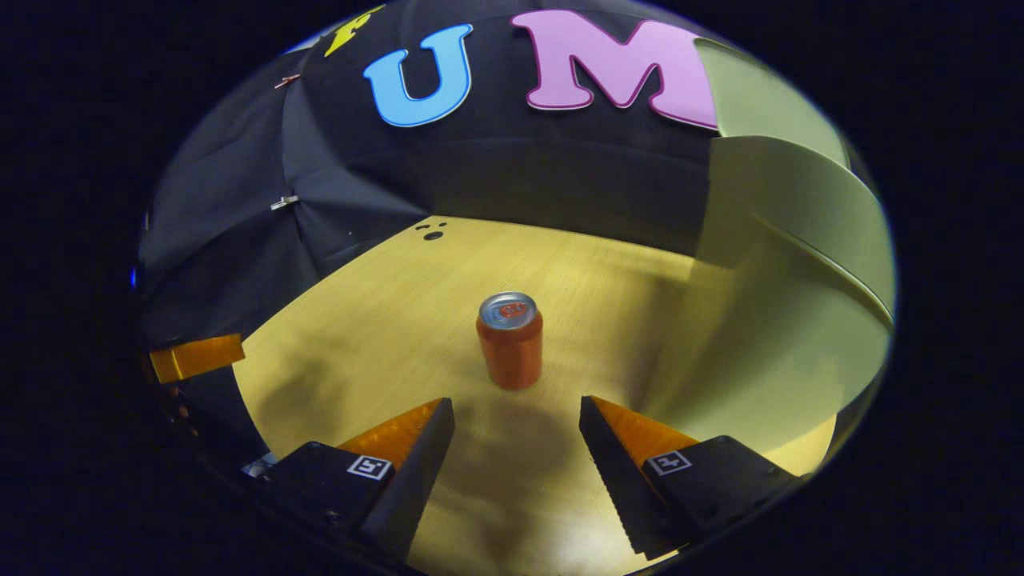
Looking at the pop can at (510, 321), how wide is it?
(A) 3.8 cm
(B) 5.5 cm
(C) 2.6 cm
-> B
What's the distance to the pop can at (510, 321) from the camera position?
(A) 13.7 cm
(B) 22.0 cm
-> B
